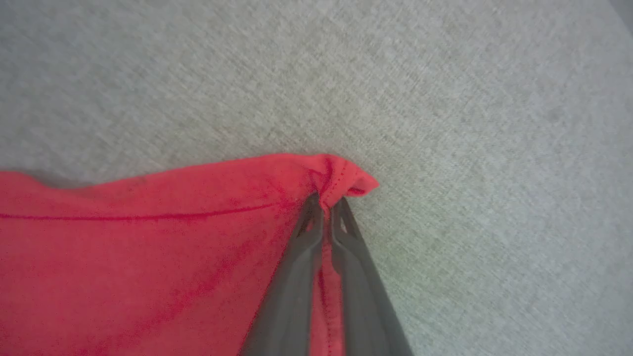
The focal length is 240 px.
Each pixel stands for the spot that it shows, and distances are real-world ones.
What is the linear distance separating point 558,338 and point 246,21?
21.8cm

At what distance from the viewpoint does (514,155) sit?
0.351ft

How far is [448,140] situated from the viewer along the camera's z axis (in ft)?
0.324

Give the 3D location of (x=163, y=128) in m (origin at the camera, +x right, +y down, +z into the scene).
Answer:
(-0.050, -0.016, 0.078)

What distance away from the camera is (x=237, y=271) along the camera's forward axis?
85mm

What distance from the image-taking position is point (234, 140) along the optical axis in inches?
3.23

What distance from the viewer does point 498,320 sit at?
0.116 m

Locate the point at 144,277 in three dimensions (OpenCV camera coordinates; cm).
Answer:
(-5.7, 3.3, 7.9)

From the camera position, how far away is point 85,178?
0.242 ft

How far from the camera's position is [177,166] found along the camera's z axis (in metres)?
0.078

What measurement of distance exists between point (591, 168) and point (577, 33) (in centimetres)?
6.7

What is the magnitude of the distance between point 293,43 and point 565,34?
0.429 feet

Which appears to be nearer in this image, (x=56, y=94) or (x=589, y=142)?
(x=56, y=94)

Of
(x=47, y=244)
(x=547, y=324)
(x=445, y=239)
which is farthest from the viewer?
(x=547, y=324)

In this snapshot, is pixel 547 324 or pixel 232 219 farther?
pixel 547 324

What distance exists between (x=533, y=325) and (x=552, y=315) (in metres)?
0.014

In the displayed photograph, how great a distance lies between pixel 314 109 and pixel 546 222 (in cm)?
12.5

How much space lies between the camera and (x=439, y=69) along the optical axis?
0.312 feet

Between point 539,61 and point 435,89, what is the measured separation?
0.058 meters

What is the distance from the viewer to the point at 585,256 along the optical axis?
0.412ft

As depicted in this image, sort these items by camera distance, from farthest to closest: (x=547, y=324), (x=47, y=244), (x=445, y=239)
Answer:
(x=547, y=324) → (x=445, y=239) → (x=47, y=244)

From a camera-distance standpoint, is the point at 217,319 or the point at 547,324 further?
the point at 547,324

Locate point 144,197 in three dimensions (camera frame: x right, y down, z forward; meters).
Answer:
(-0.054, 0.006, 0.076)
